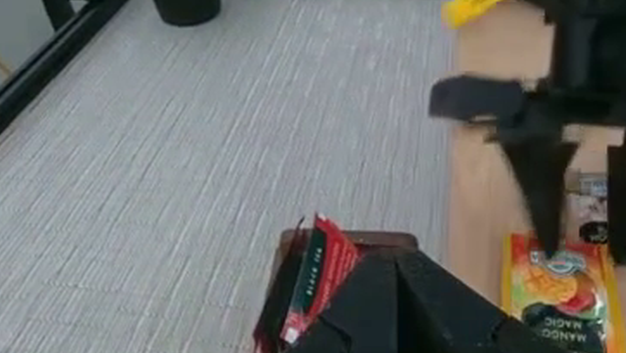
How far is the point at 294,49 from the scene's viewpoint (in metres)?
0.525

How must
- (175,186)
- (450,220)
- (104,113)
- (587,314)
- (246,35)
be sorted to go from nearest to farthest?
(587,314), (450,220), (175,186), (104,113), (246,35)

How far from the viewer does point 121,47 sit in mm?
553

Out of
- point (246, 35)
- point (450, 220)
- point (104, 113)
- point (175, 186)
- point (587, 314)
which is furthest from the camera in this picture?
point (246, 35)

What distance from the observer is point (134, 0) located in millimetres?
623

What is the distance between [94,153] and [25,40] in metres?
2.171

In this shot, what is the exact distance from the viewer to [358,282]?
8.8 cm

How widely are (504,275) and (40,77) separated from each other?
429mm

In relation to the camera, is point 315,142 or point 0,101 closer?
point 315,142

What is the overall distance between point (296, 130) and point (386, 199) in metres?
0.101

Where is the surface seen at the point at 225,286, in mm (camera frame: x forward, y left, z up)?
(340, 52, -66)

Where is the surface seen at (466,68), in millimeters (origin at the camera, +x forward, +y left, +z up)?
(484, -134, 95)

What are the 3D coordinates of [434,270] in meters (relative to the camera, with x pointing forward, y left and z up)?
(0.092, -0.020, -0.016)

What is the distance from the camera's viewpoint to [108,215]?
390mm

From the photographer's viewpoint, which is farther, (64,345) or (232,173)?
(232,173)

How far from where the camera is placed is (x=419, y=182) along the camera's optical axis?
1.276 ft

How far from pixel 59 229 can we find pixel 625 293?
0.358 m

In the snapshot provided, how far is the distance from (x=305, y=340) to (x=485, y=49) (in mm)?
482

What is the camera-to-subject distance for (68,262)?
1.190ft

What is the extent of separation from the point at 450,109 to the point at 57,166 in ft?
1.003

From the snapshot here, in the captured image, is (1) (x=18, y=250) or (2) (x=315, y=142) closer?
(1) (x=18, y=250)

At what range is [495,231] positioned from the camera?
0.353 m

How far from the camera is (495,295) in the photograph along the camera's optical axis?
1.049ft
